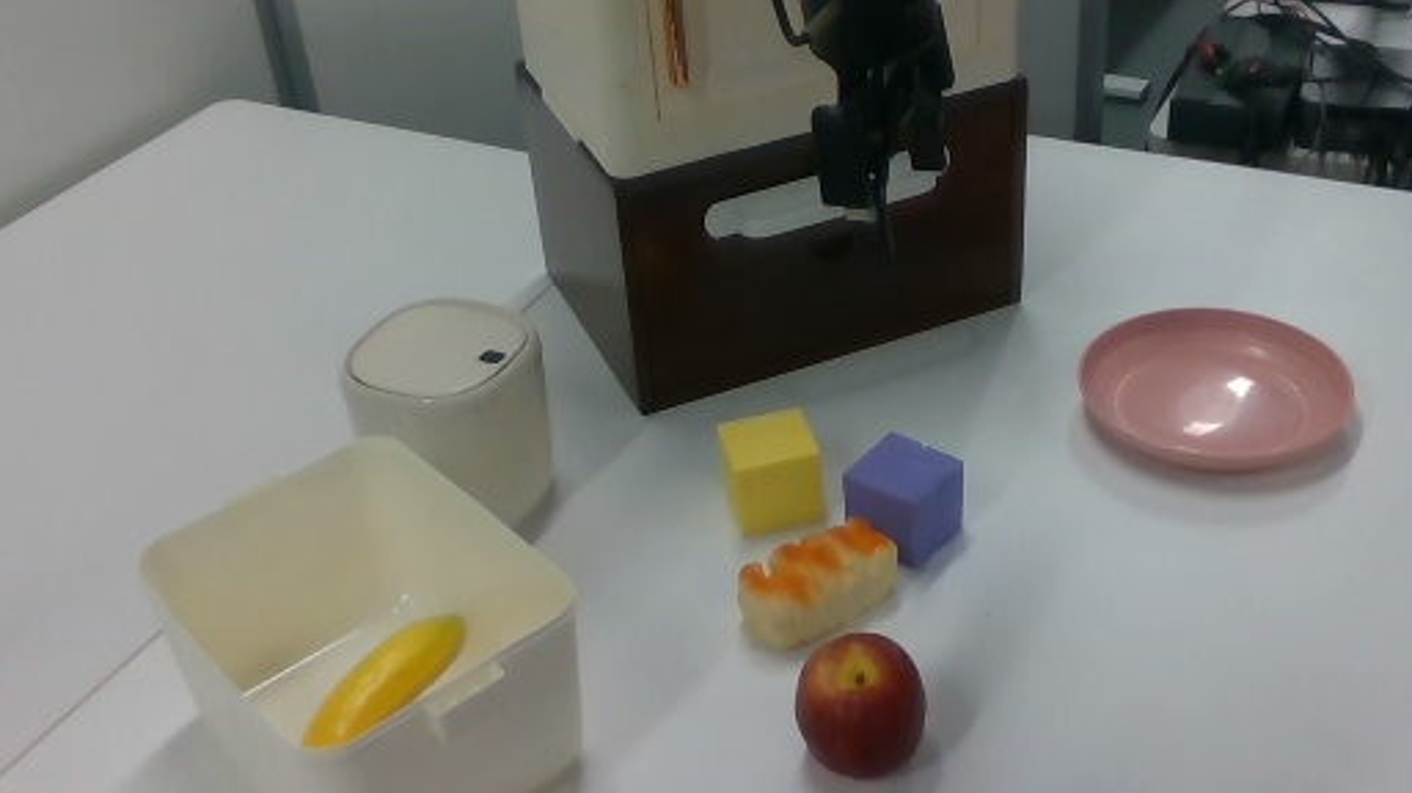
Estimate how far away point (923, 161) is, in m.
1.05
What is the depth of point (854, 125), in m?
0.92
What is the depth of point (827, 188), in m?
0.95
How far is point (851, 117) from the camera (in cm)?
91.9
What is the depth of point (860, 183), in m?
0.94
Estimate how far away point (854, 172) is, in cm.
93.4
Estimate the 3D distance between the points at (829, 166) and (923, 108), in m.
0.12
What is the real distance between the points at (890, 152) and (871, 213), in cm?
3.7
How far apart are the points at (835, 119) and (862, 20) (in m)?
0.06
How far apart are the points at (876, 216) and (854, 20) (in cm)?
11.9
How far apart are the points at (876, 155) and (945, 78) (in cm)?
10.6
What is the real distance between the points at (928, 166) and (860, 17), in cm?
16.4
